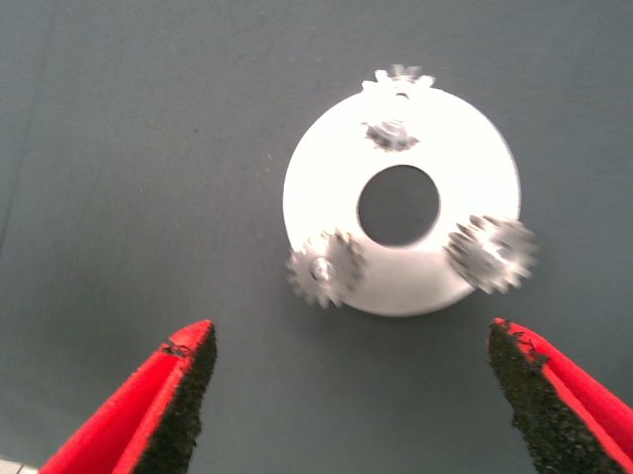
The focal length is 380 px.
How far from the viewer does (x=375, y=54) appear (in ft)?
0.70

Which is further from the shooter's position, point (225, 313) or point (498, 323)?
point (225, 313)

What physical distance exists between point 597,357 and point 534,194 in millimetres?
122

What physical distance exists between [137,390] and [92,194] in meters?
0.21

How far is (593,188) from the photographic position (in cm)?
22.7

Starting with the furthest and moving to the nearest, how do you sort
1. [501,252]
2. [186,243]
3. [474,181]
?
[186,243] > [474,181] > [501,252]

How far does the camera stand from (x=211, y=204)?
23.6 cm

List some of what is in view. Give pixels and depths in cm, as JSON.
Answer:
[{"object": "smaller gear", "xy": [324, 269], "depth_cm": 22.5}, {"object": "round steel plate", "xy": [464, 148], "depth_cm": 21.8}]

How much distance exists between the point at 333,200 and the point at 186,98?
0.349 ft

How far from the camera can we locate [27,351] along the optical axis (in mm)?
261

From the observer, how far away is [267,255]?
241 mm

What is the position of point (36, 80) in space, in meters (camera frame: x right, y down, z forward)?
(-0.171, -0.090, 0.224)

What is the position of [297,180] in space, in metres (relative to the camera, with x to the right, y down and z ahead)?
(-0.015, -0.030, 0.224)

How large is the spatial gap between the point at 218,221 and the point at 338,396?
14.5 cm

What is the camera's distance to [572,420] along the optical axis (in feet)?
0.22

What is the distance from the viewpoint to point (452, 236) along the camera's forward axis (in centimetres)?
22.1

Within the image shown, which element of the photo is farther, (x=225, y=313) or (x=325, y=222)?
(x=225, y=313)

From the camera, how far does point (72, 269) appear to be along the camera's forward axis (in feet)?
0.82
